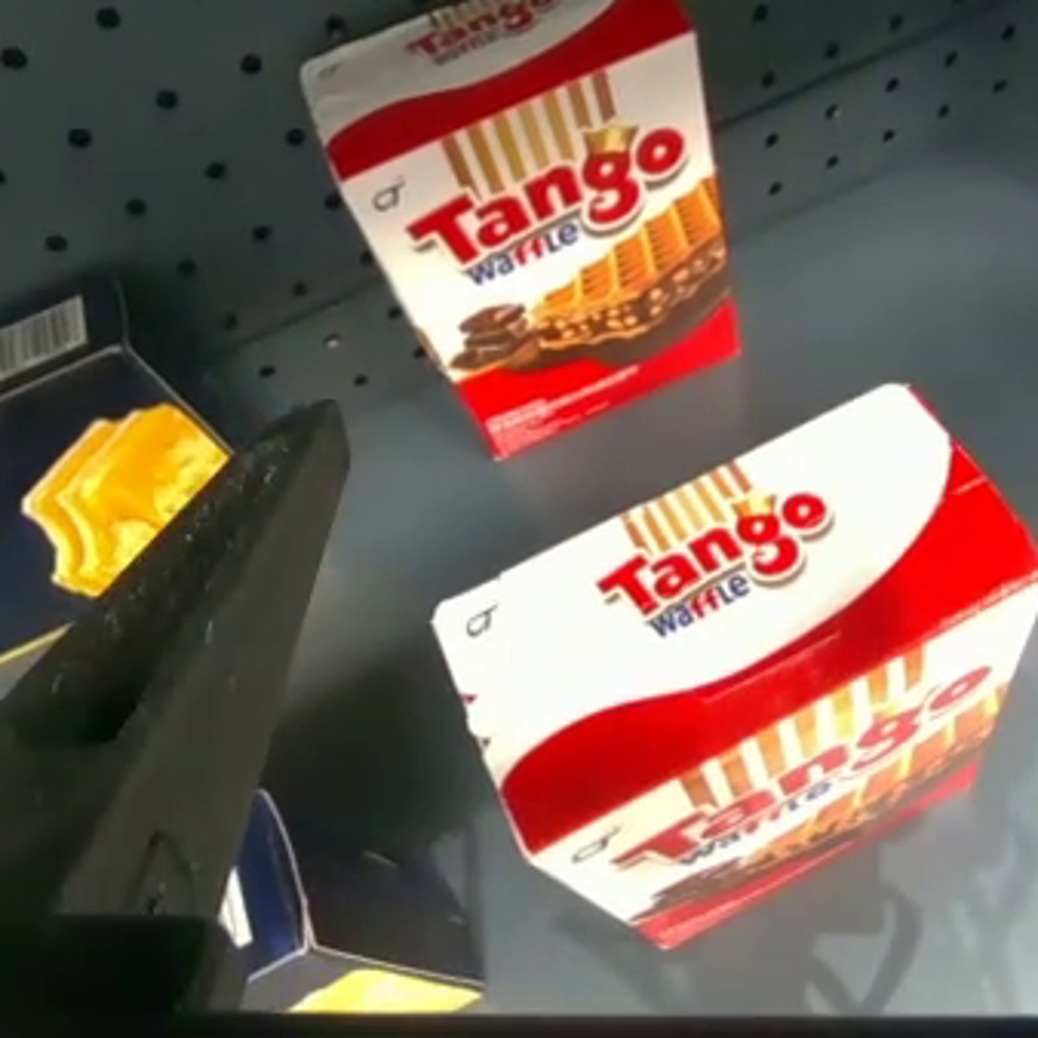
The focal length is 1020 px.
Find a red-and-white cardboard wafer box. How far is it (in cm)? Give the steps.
Position in the image: (735, 664)
Endpoints: (506, 800), (1030, 538)
Span in the image = √((1030 - 506)² + (800 - 538)²) = 586 px
True span ≈ 9.6 cm
Distance = focal length · true span / span in the image = 1020 · 9.6 / 586 = 16.7 cm
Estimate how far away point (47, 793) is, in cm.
7.0
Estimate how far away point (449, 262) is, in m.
0.28
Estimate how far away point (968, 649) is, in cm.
17.8
